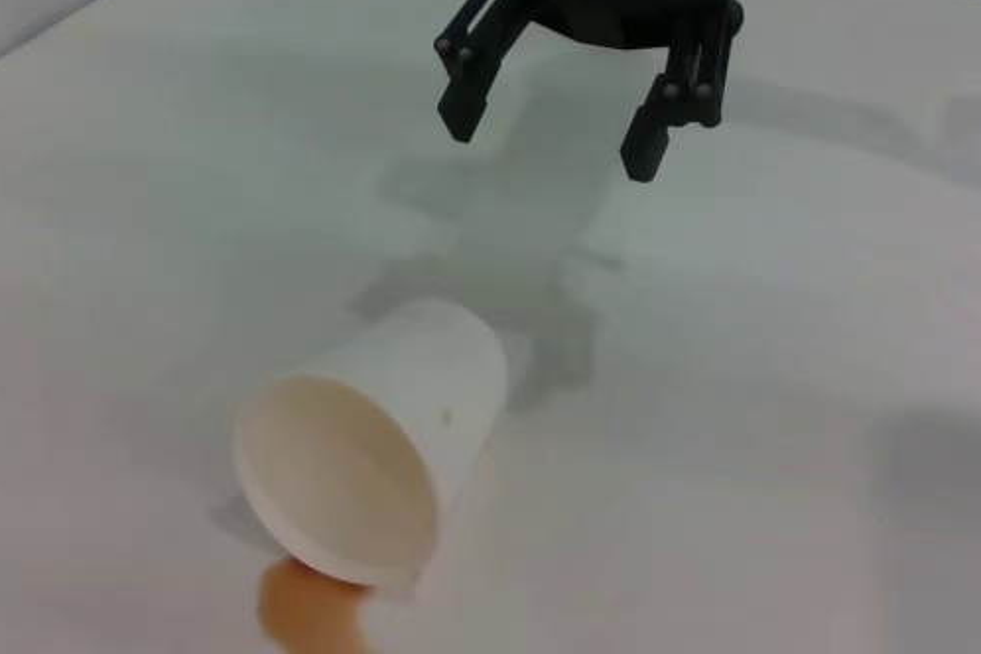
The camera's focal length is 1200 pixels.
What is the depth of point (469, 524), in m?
0.395
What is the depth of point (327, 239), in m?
0.549
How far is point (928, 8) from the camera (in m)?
0.826
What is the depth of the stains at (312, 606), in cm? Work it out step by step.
Physical size ≈ 3.1 cm
Opposite edges: (257, 606), (361, 606)
Size in the image = 361 - 257 = 104 px
Depth = focal length · physical size / size in the image = 1200 · 3.1 / 104 = 35.8 cm
